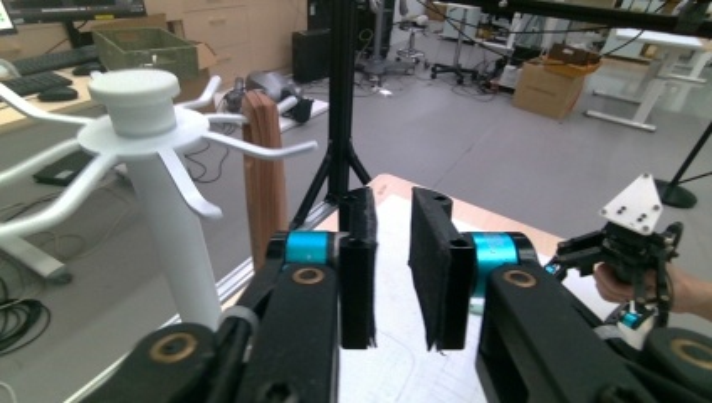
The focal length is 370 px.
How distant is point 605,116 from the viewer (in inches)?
120.14

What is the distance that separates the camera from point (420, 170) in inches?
86.27

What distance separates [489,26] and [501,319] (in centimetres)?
434.3

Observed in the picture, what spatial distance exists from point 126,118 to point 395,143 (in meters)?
2.40

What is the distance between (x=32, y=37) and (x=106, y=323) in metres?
1.39

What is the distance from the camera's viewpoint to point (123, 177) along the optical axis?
193.3cm

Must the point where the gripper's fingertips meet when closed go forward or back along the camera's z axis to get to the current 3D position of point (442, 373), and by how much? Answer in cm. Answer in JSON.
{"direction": "forward", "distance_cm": 37.8}

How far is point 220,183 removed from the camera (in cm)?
195.7

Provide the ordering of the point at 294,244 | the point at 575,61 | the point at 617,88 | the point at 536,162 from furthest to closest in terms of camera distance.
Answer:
the point at 617,88 → the point at 575,61 → the point at 536,162 → the point at 294,244

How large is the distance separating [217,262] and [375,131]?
4.932ft

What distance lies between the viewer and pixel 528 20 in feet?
11.21

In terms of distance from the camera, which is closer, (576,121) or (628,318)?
(628,318)

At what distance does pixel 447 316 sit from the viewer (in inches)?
3.20

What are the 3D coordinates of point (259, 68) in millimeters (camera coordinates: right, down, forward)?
(-833, -1143, 3130)

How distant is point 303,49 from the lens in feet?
10.36

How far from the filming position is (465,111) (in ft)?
9.82

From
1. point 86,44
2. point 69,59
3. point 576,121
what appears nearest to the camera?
point 69,59

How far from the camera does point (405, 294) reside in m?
0.60

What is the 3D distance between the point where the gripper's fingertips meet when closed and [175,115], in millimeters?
80

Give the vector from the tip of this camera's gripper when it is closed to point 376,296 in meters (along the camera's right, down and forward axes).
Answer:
(0.024, 0.149, 0.482)

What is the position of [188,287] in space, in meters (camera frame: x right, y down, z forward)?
(-0.072, 0.038, 0.157)

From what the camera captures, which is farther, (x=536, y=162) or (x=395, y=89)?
(x=395, y=89)

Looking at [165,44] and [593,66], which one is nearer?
[165,44]

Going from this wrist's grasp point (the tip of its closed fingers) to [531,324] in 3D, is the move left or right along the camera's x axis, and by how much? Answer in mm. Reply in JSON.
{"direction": "right", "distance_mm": 18}

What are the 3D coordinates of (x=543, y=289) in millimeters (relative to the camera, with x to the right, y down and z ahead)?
(33, 16, 65)

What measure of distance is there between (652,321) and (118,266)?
64.99 inches

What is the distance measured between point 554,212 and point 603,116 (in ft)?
5.67
